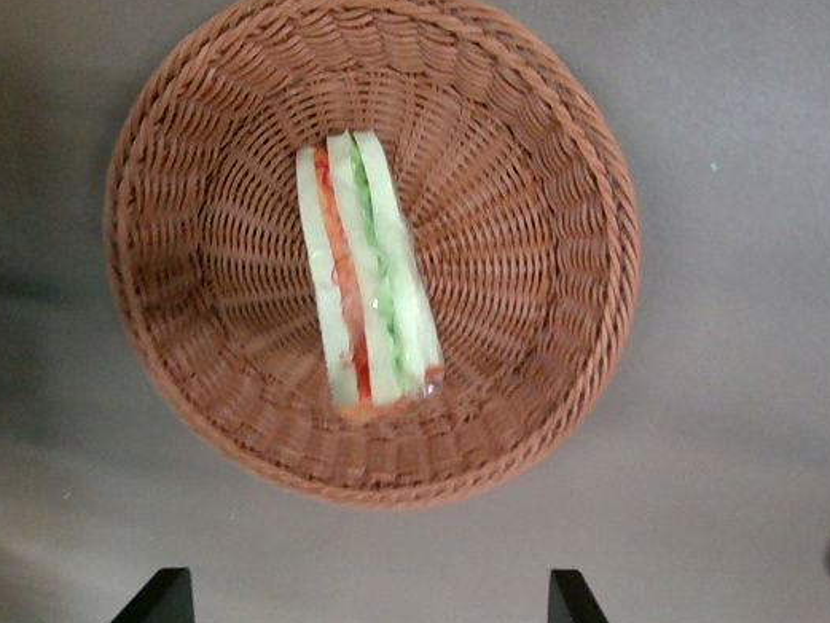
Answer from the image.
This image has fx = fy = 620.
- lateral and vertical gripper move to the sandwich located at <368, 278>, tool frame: 13 millimeters left, 78 millimeters up
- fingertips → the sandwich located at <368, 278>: 170 millimeters
